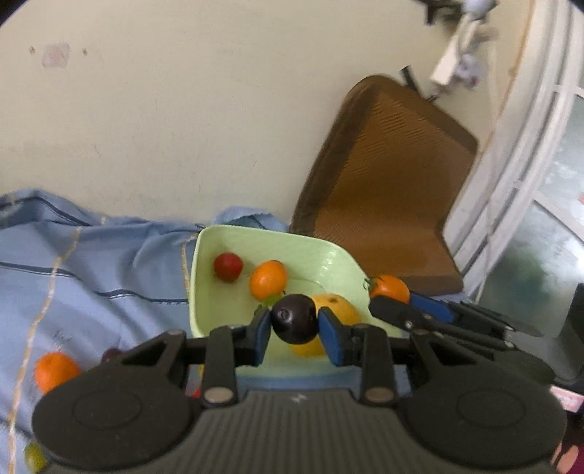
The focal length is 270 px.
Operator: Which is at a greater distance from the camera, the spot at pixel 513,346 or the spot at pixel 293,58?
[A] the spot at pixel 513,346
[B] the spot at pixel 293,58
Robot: [B]
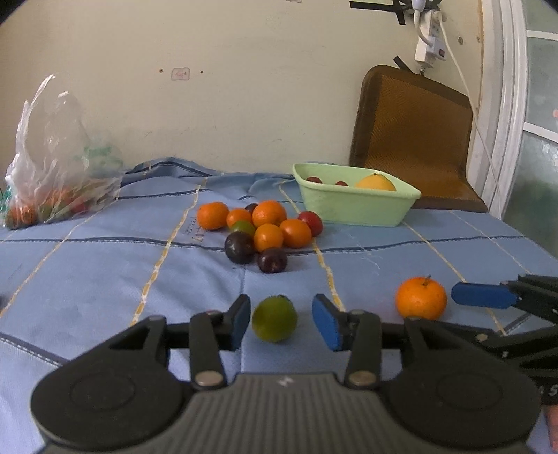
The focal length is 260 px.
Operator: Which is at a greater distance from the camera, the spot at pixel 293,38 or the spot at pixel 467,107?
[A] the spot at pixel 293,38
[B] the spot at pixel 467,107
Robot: [B]
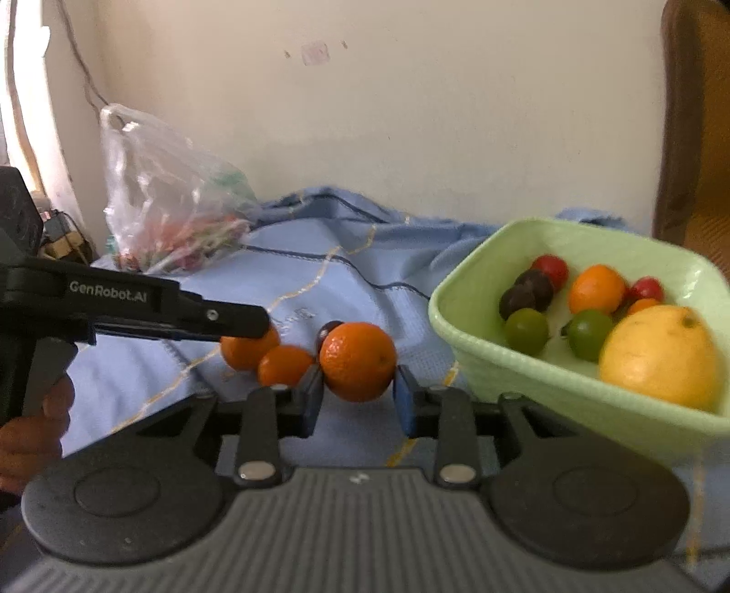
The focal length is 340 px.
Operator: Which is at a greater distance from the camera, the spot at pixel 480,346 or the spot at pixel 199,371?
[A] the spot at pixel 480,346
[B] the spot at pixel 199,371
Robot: [B]
